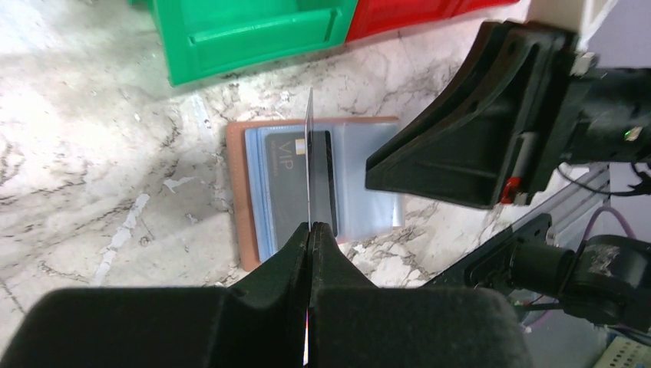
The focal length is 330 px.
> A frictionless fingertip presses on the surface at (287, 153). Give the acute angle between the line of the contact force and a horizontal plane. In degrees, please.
89
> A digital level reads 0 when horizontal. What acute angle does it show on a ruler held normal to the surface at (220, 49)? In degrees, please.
42
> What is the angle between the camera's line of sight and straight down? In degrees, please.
33
